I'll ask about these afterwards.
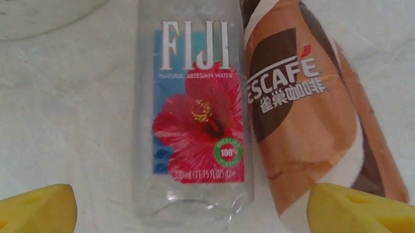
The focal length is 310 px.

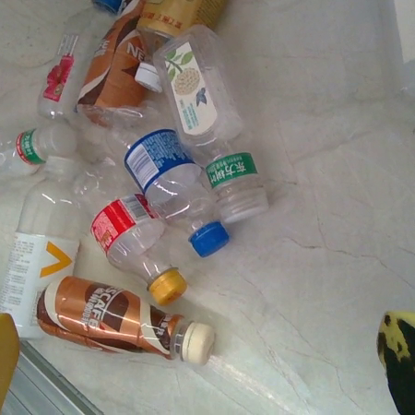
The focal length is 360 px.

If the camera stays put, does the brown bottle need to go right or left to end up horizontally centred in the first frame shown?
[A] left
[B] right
[A] left
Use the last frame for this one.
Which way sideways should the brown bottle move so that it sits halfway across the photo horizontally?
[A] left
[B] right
[B] right
